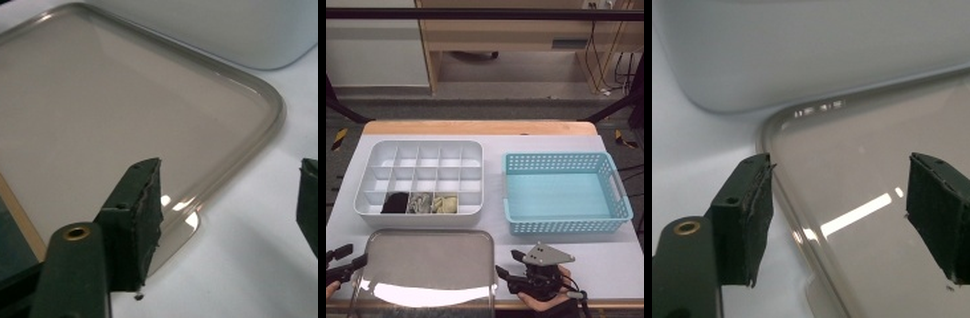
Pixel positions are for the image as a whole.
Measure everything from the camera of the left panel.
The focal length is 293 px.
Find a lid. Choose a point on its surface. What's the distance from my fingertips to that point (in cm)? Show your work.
Where the fingertips would meet: pixel (227, 177), depth ~ 11.2 cm
Lid: pixel (87, 113), depth ~ 21.2 cm
Ahead = object depth - fingertip depth = 21.2 - 11.2 = 10.0 cm
Right of the fingertips ~ -9.4 cm
Down from the fingertips ~ -4.1 cm
Distance = sqrt(ahead**2 + right**2 + down**2) = sqrt(10.0**2 + (-9.4)**2 + (-4.1)**2) = 14.3 cm
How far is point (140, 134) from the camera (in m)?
0.190
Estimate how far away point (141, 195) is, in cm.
7.8
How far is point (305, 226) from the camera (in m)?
0.093
